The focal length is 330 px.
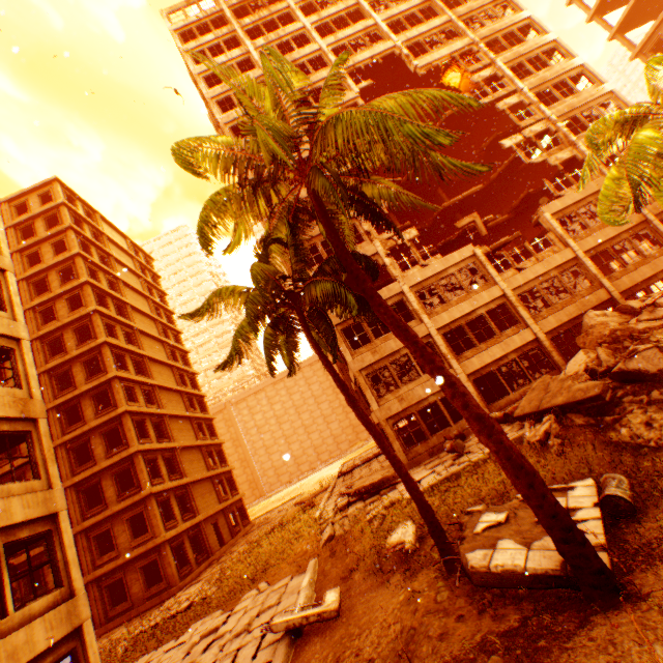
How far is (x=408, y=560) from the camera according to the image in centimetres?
924

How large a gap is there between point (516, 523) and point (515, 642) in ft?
8.81

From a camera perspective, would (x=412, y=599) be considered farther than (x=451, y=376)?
Yes

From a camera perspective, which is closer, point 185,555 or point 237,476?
point 185,555

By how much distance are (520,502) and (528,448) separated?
130 inches

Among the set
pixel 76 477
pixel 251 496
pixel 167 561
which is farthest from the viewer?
pixel 251 496

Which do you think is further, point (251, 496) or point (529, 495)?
point (251, 496)

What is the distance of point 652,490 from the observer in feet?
22.4

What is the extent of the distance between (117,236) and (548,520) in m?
46.3

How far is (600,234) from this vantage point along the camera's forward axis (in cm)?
1991

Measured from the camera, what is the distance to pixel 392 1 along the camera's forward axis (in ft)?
90.2

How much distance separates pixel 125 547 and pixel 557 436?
26.2 metres

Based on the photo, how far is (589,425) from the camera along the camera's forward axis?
10641mm

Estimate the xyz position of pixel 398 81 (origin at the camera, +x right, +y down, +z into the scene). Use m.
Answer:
(5.84, -21.87, 28.98)

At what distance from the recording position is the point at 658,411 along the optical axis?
9.17m

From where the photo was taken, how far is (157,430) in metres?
28.9

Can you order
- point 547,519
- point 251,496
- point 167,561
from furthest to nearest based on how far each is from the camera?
point 251,496, point 167,561, point 547,519

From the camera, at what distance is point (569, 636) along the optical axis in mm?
4234

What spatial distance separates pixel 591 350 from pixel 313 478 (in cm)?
3741

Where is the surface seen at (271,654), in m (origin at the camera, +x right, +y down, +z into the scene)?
(-1.46, 7.89, 8.10)

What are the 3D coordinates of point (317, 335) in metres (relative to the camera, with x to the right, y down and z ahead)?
(-0.41, 0.11, 9.77)

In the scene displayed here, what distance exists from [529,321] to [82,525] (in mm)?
31181

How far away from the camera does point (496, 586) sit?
5512mm
